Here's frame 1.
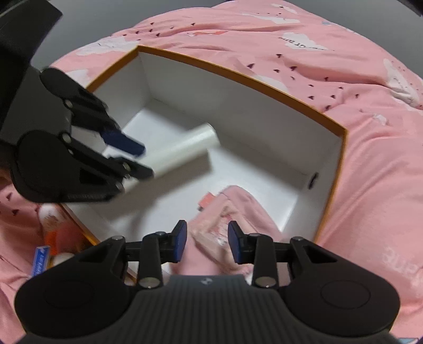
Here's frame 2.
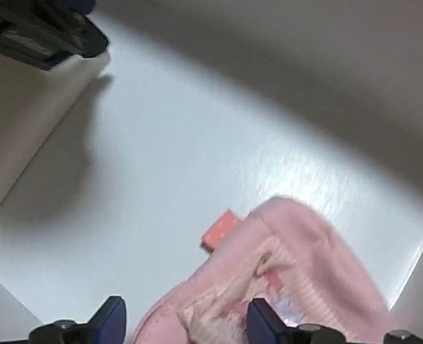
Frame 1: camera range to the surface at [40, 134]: 3.6 inches
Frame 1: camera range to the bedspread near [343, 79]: 13.4 inches
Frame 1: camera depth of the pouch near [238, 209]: 8.3 inches
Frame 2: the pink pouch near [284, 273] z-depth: 6.6 inches
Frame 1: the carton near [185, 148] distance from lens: 8.8 inches
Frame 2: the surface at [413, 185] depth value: 8.6 inches
